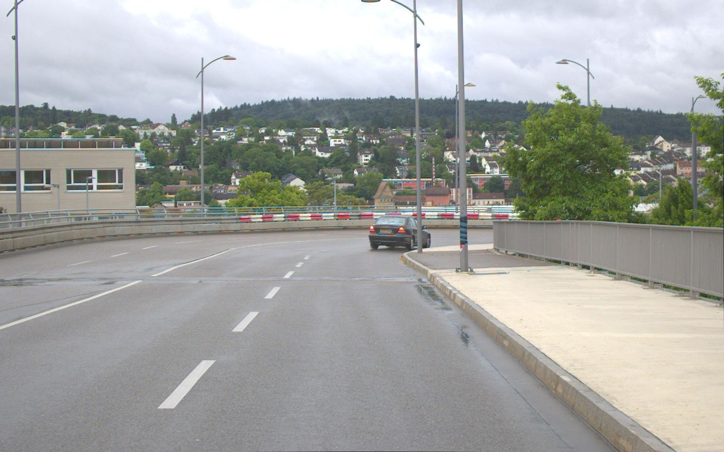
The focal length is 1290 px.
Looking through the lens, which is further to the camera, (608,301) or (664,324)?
(608,301)

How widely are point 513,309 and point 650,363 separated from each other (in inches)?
239

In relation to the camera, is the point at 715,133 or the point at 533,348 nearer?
the point at 533,348

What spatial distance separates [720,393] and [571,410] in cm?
107

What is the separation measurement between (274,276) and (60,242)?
19089mm

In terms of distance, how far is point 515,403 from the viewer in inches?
395

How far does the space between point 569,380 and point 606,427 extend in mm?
1807

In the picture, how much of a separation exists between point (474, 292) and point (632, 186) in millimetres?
18379

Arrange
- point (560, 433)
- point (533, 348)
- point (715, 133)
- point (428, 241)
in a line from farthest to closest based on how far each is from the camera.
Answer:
point (428, 241) > point (715, 133) > point (533, 348) > point (560, 433)

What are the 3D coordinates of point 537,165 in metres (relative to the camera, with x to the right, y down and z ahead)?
(5.41, -1.68, 39.20)

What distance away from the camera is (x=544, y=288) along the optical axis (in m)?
20.8

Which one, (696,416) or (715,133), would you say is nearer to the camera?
(696,416)

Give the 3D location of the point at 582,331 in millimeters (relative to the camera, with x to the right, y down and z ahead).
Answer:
(2385, 1169, 13817)

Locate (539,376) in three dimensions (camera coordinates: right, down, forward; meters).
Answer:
(1.63, 1.40, 11.73)

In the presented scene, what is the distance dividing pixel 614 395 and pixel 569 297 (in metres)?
9.41

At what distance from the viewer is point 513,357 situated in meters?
13.2

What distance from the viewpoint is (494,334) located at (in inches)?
610

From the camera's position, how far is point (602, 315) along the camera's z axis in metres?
15.6

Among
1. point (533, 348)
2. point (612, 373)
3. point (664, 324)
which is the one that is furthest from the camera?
point (664, 324)

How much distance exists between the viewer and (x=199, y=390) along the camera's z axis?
1053 cm

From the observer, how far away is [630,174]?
132 ft

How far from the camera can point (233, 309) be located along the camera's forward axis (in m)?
18.7

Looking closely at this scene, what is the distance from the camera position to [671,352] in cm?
1167
